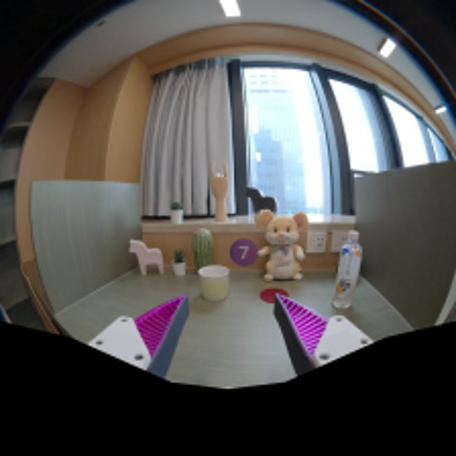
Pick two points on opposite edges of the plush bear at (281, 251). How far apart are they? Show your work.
Physical size ≈ 21.8 cm
Endpoints: (281, 216), (281, 277)
Size in the image = 277 - 216 = 61 px
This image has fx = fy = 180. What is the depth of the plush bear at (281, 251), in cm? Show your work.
Depth = focal length × physical size / size in the image = 180 × 21.8 / 61 = 64.3 cm
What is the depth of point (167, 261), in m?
0.815
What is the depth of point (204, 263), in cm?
67.9
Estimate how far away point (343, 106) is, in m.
1.012
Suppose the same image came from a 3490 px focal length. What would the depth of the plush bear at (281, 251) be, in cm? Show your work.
Depth = focal length × physical size / size in the image = 3490 × 21.8 / 61 = 1247.2 cm
